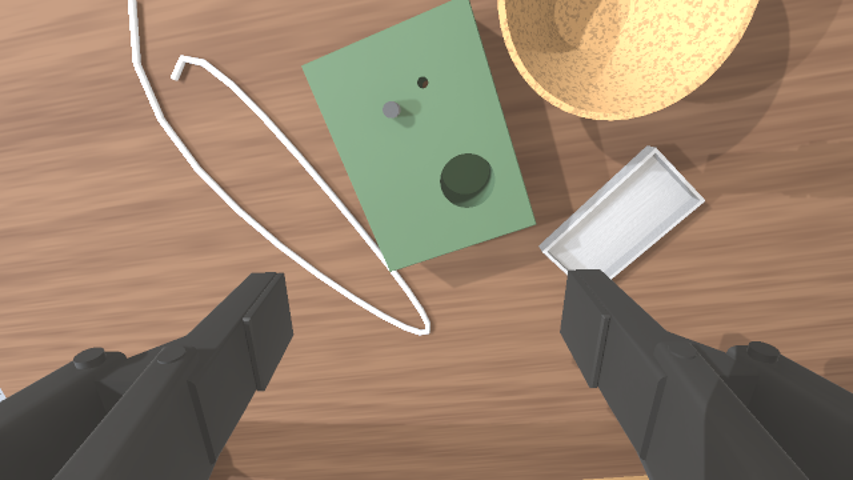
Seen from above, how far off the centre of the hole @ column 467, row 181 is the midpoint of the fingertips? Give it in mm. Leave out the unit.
23
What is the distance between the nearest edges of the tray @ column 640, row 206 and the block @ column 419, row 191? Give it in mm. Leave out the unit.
25
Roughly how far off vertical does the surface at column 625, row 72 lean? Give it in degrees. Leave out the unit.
35
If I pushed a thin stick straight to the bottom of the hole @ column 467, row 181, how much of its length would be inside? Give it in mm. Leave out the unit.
32
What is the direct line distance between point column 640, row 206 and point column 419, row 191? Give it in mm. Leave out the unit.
135
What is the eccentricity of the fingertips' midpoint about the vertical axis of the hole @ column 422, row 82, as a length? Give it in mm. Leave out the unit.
64
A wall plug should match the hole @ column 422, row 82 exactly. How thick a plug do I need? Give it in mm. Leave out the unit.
5
